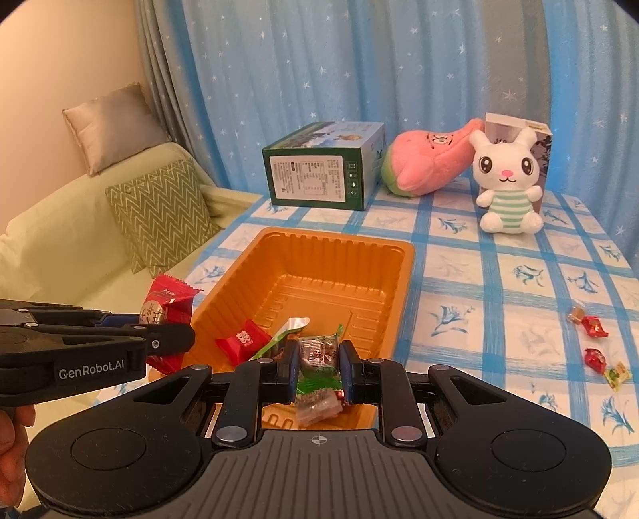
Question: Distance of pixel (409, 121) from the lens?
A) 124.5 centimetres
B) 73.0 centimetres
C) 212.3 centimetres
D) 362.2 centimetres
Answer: B

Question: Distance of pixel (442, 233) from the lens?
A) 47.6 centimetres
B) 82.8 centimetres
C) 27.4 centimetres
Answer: A

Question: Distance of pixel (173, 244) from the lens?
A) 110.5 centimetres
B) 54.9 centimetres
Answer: A

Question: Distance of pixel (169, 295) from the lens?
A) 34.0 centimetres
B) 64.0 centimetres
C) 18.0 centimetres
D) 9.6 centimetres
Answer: C

